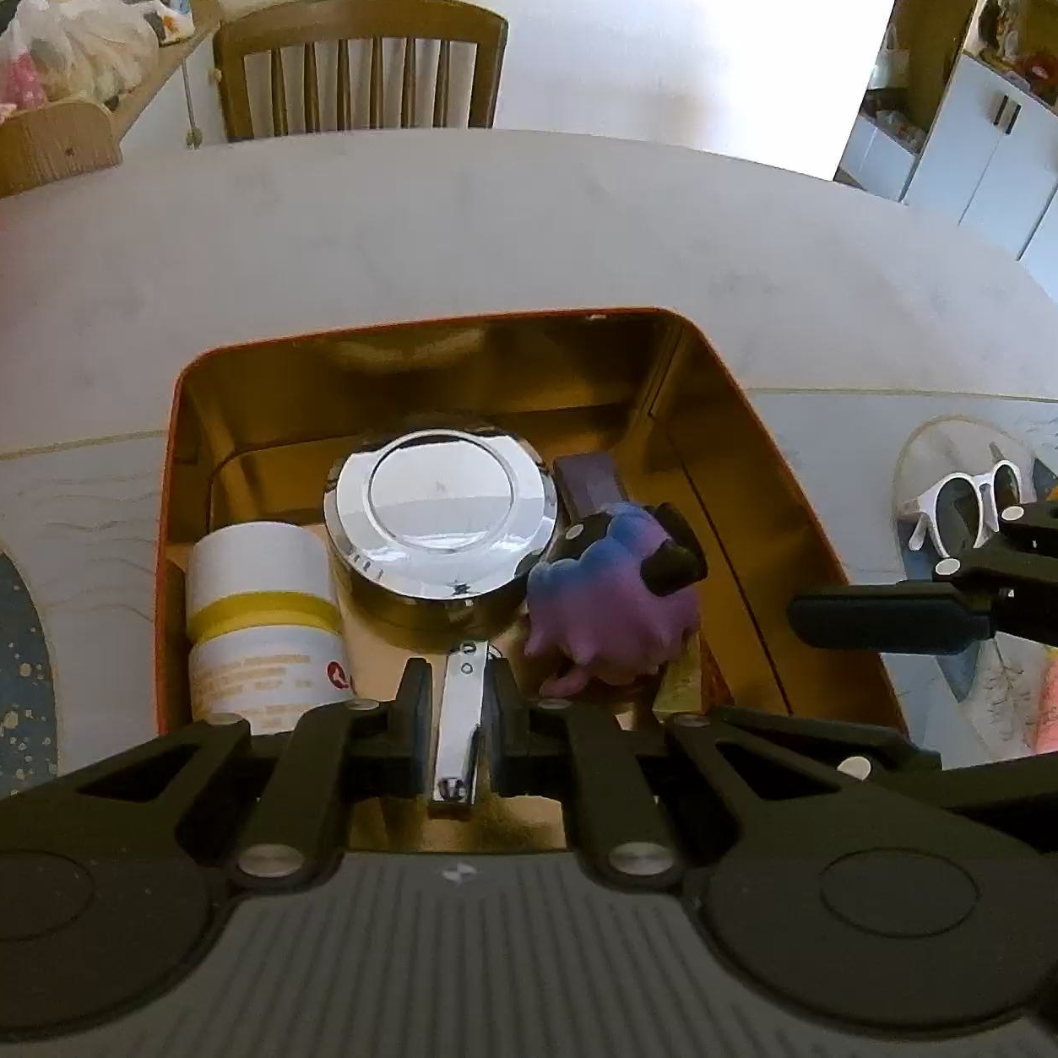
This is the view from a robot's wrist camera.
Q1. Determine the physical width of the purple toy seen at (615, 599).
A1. Approx. 5 centimetres.

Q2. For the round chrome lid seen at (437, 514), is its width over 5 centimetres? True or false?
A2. True.

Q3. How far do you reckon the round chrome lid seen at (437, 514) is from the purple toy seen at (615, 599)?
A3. Approx. 7 centimetres.

